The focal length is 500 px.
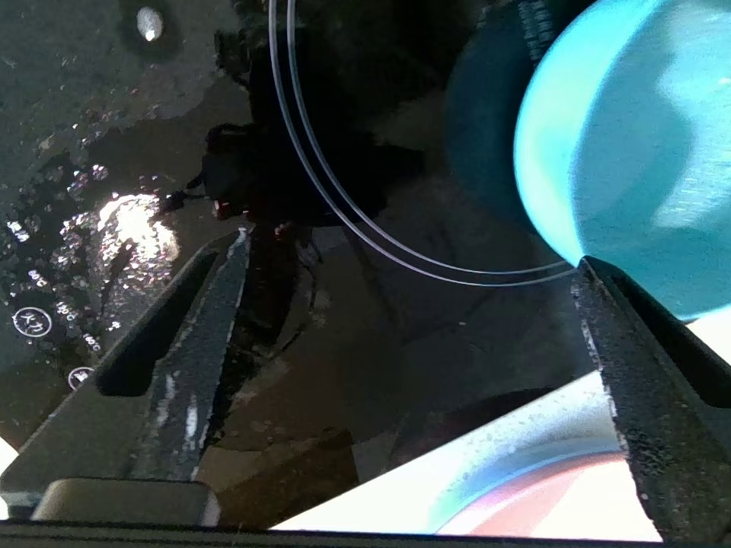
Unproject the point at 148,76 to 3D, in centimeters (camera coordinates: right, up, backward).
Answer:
(-6.8, 6.2, -15.5)

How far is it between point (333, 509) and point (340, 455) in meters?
0.036

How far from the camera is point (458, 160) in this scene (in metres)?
0.186

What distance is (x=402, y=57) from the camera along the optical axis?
16.7 cm

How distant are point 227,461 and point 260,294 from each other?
0.087 metres

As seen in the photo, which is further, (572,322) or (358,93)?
(572,322)

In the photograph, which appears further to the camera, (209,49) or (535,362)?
(535,362)

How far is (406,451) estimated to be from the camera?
0.801ft

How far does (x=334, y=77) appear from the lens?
0.166 m

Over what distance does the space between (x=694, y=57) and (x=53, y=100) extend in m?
0.218

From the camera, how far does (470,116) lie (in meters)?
0.180

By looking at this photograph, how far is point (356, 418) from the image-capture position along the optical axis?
0.753 ft

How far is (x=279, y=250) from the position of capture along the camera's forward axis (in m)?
0.188

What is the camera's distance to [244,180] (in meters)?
0.174

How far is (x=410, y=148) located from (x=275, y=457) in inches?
5.99

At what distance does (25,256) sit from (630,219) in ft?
0.755

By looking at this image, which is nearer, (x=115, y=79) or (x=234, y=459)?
(x=115, y=79)

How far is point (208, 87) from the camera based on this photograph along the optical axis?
0.160 metres

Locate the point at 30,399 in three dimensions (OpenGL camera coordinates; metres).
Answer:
(-0.131, -0.049, -0.193)

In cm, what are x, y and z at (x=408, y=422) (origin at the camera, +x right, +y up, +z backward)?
(2.1, -7.1, -23.6)

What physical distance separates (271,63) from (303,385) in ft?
0.423
